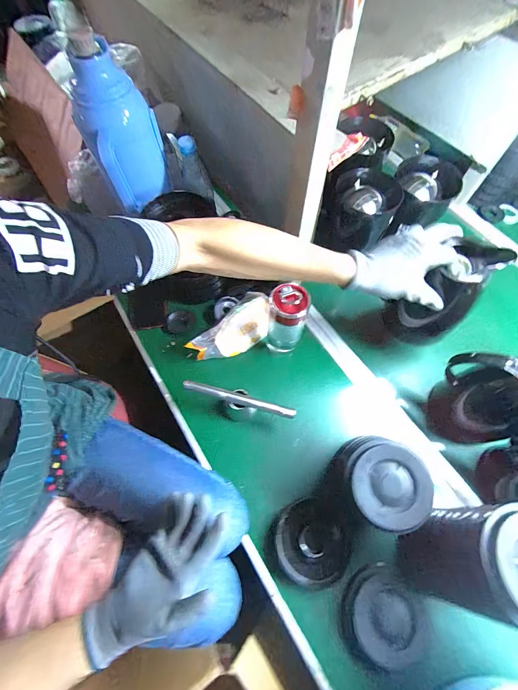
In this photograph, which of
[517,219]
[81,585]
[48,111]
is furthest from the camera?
[517,219]

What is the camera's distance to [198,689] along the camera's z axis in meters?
0.434

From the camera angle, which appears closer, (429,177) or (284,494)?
(284,494)

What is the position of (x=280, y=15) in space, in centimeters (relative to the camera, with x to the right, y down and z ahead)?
(3.9, -59.8, 54.1)

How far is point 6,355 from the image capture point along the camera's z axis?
218 mm

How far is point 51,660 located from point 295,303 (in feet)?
1.702

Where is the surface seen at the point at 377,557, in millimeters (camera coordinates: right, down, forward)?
(184, 331, 463)

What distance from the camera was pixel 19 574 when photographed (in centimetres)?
38.8

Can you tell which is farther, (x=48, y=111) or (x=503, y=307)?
(x=48, y=111)

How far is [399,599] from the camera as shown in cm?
44.6

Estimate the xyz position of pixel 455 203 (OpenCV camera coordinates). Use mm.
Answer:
(533, -385, 809)

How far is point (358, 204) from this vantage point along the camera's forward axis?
1.982ft

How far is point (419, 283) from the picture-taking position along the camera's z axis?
0.407 meters

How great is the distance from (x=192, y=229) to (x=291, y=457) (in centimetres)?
41.8

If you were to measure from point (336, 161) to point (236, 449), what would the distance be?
0.490m

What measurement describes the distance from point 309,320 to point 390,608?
510 mm

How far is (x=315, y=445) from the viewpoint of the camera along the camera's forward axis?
0.546 meters

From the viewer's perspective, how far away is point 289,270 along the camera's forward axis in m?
0.390

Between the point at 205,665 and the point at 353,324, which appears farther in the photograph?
the point at 353,324

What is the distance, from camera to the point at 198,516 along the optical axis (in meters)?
0.362

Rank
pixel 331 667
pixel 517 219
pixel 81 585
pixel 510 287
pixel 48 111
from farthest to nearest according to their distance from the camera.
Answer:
1. pixel 517 219
2. pixel 48 111
3. pixel 510 287
4. pixel 331 667
5. pixel 81 585

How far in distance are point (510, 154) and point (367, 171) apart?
0.441m

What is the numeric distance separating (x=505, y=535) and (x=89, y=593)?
49.9 cm
